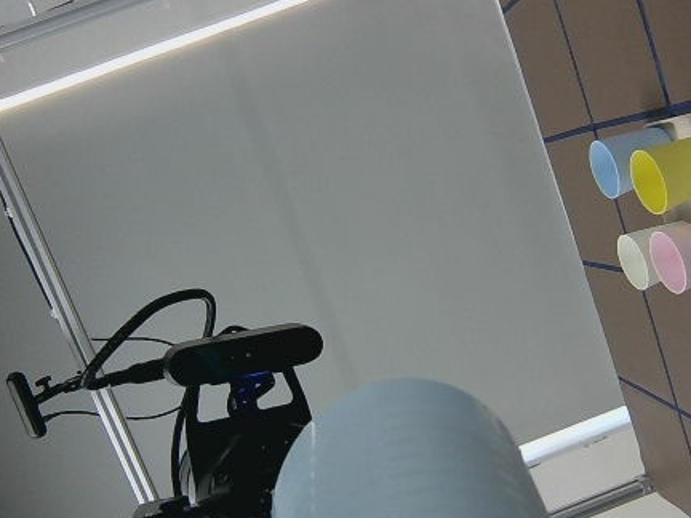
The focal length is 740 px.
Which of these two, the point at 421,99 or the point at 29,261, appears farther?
the point at 421,99

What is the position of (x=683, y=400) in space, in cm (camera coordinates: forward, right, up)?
(114.6, 53.6, -22.4)

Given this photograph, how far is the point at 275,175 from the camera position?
7.993 feet

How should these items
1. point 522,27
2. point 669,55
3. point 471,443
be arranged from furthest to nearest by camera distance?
point 522,27, point 669,55, point 471,443

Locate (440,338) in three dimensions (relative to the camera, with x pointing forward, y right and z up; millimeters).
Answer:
(2501, 323, -269)

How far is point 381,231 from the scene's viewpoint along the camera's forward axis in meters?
2.47

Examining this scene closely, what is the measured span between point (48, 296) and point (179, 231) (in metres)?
1.10

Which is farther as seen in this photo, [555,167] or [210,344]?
[555,167]

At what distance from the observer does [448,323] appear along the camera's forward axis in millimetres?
2499

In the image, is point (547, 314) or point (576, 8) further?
point (547, 314)

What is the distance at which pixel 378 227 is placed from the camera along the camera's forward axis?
2465mm

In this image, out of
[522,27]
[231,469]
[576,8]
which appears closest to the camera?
[231,469]

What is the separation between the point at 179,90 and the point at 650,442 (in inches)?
68.72

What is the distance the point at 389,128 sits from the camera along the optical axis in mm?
2445

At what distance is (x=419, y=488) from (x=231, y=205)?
7.669ft

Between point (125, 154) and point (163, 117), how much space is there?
16.8 centimetres

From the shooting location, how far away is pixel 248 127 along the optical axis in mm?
2421

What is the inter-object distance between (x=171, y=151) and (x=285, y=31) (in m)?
0.52

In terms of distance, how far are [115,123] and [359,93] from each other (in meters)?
0.77

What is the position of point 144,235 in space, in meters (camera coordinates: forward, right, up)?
(2.427, -0.643, 0.073)

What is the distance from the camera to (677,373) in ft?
3.71

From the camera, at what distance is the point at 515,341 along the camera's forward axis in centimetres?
251.5

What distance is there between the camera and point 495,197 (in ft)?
8.13
